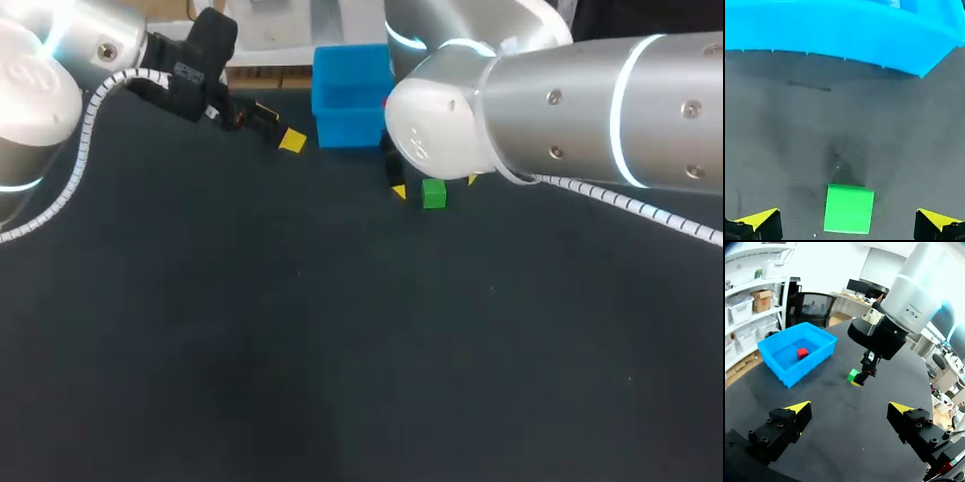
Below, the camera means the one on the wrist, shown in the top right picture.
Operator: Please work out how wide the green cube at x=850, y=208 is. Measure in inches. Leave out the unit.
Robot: 1.1
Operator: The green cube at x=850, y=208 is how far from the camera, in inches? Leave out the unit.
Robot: 4.3
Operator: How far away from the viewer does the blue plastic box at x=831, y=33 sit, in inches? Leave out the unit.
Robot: 4.6
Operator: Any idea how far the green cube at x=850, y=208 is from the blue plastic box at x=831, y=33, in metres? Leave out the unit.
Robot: 0.120
